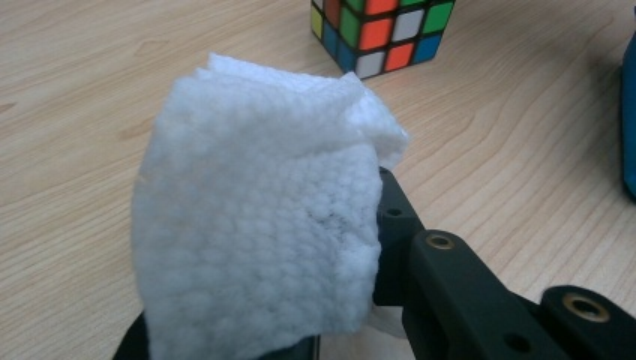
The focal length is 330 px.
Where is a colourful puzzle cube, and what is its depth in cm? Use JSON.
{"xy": [378, 35], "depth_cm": 15.9}
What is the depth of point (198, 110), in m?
0.061
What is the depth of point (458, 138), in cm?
16.0
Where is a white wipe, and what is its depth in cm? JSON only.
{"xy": [275, 138], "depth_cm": 6.9}
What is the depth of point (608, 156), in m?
0.157
